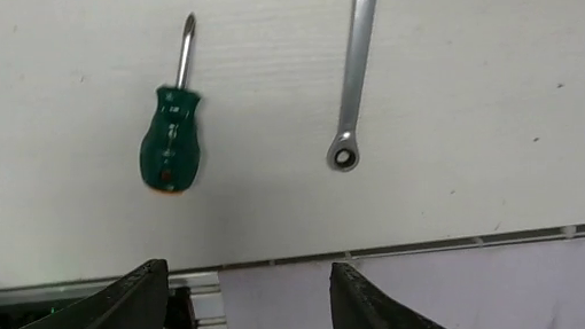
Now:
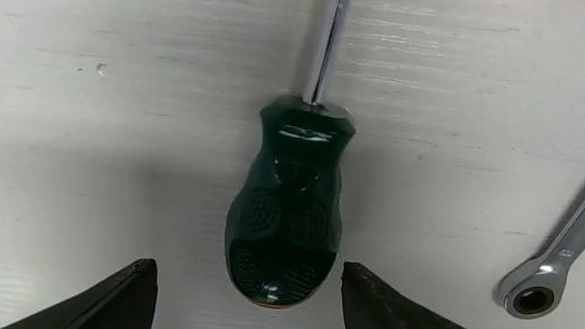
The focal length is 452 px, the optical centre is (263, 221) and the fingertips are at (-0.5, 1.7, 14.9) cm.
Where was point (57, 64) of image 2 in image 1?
[61, 82]
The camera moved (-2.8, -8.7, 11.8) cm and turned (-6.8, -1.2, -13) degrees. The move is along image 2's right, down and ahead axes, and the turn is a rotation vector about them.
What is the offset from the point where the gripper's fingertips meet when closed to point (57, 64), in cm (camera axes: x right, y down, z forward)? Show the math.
Match in image 1: (61, 82)
Lens distortion: small
Corrected for the turn = (61, 82) rotated by (6.8, 1.2, 13) degrees = (106, -21)
Disparity in y = -21 − 64 = -85 px
Pixels from centre = -21 − 221 = -242 px
Depth = (focal length × move down − pixels from centre × move ahead) / disparity = (452 × (-8.7) − (-242) × 11.8) / (-85) = (-3932.4 − (-2855.6)) / (-85) = -1076.8 / (-85) = 12.7 cm
Right of the camera = (x − centre x) × depth / focal length = (57 − 263) × 12.7 / 452 = -5.8 cm
Down from the camera = (y − centre y) × depth / focal length = (64 − 221) × 12.7 / 452 = -4.4 cm
From the fingertips = (right, down, depth) − fingertips = (-5.8, -4.4, 12.7) − (-0.5, 1.7, 14.9) = (-5.3, -6.1, -2.2) cm
Is that point where the fingertips would close? no
